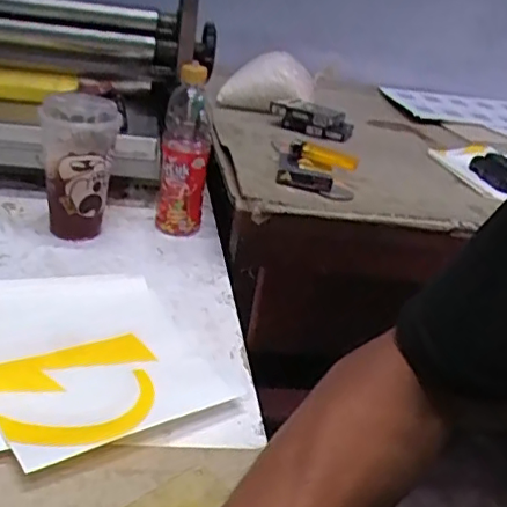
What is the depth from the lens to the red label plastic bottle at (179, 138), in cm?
74.9
